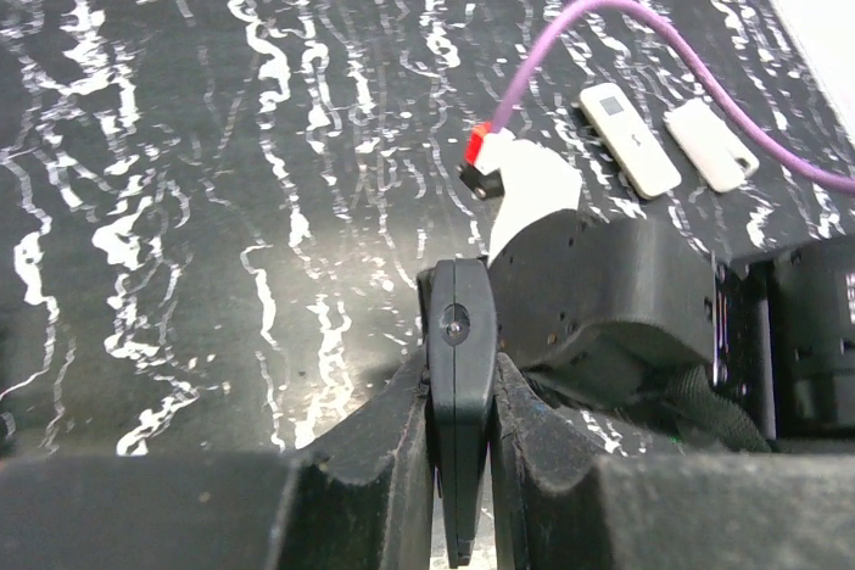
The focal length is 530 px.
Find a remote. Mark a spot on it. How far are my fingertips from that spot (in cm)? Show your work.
Where the fingertips would meet: at (463, 360), depth ≈ 14.9 cm
Remote: at (612, 115), depth ≈ 54.0 cm
Forward = object depth - fingertip depth = 54.0 - 14.9 = 39.1 cm
Right of the fingertips ≈ 14.7 cm
Down from the fingertips ≈ -20.5 cm
Distance = √(forward² + right² + down²) = √(39.1² + 14.7² + (-20.5)²) = 46.5 cm
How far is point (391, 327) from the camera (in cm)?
41.4
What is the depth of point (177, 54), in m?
0.441
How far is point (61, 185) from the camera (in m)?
0.376
